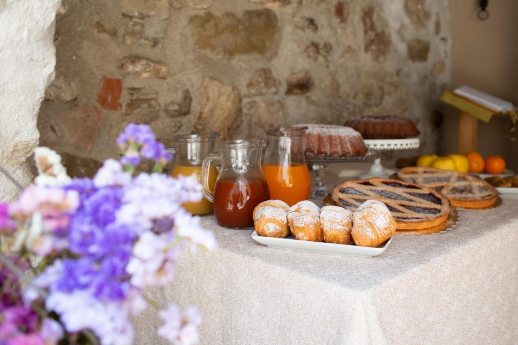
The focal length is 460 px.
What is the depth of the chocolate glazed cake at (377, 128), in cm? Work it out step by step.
Edges: (344, 125), (414, 123)
Physical size: about 24.3 cm
Apparent size = sqrt((414 - 344)^2 + (125 - 123)^2) = 70 px
Depth = focal length * physical size / apparent size = 460 * 24.3 / 70 = 159.7 cm
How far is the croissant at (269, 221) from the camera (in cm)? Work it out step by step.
Edges: (271, 199), (271, 237)
Physical size: about 7.0 cm
Apparent size = 237 - 199 = 38 px
Depth = focal length * physical size / apparent size = 460 * 7.0 / 38 = 84.7 cm
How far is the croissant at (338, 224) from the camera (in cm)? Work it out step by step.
Edges: (336, 205), (336, 243)
Physical size: about 6.8 cm
Apparent size = 243 - 205 = 38 px
Depth = focal length * physical size / apparent size = 460 * 6.8 / 38 = 82.3 cm
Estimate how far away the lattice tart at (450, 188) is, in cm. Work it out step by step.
Edges: (396, 175), (498, 199)
Physical size: about 28.2 cm
Apparent size = sqrt((498 - 396)^2 + (199 - 175)^2) = 105 px
Depth = focal length * physical size / apparent size = 460 * 28.2 / 105 = 123.5 cm
